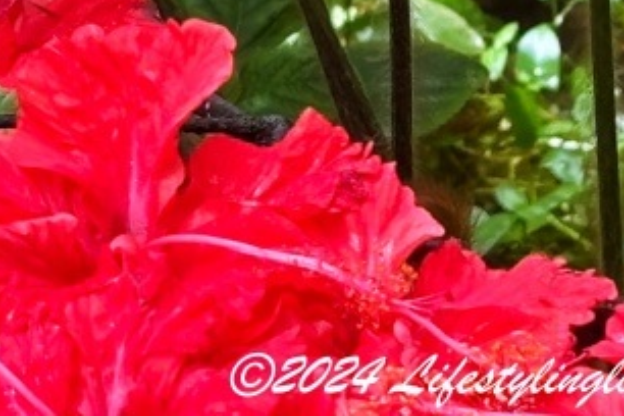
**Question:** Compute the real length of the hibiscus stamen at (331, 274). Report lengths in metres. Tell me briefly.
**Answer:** Lengthwise, the hibiscus stamen at (331, 274) comes in at around 0.083 m.

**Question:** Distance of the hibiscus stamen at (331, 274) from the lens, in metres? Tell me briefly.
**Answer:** The estimated depth of the hibiscus stamen at (331, 274) from the camera is 0.554 m.

